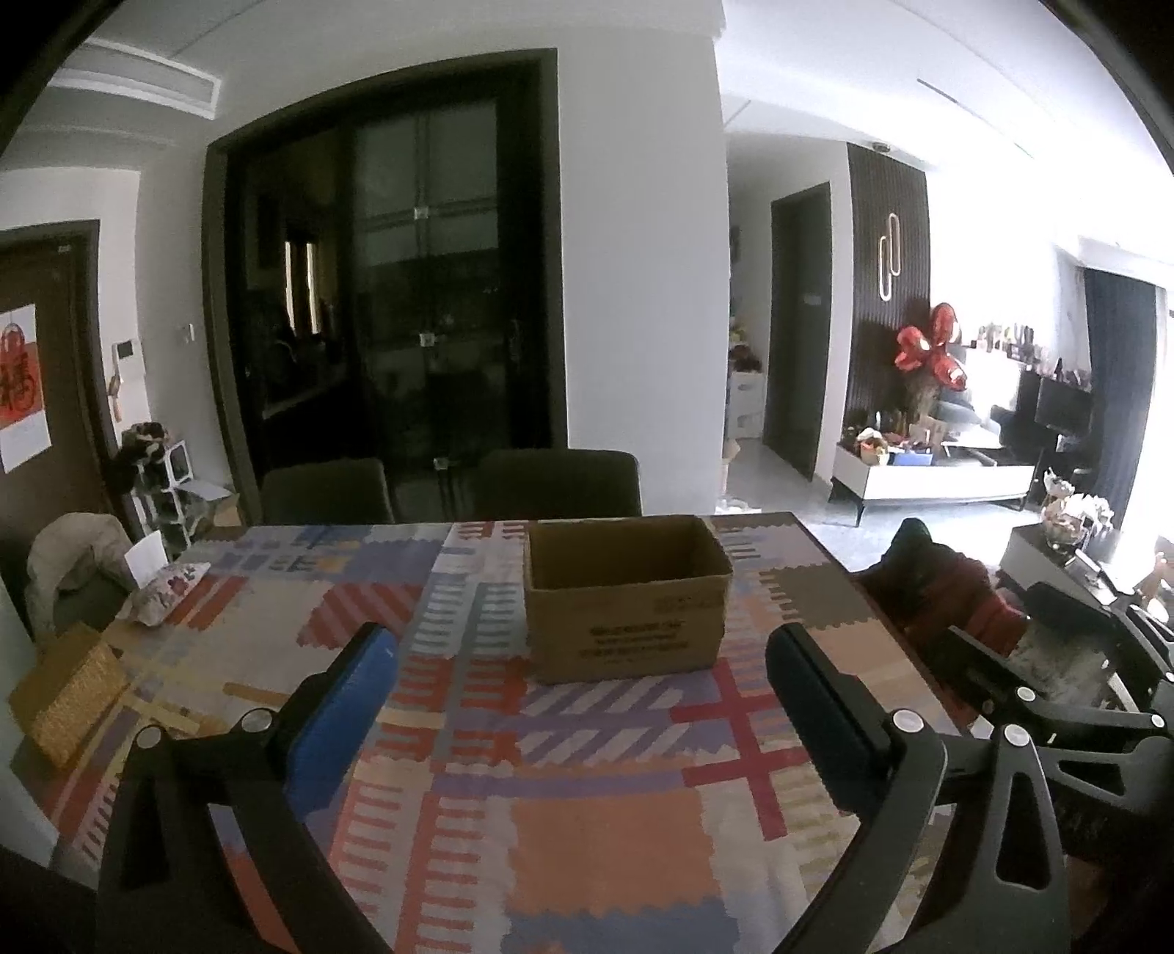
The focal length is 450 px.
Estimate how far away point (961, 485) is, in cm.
219.5
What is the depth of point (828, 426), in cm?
261.2
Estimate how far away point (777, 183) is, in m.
2.652
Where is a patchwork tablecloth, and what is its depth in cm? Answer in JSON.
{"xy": [602, 830], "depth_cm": 34.3}
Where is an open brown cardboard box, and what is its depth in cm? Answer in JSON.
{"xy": [624, 610], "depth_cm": 47.7}
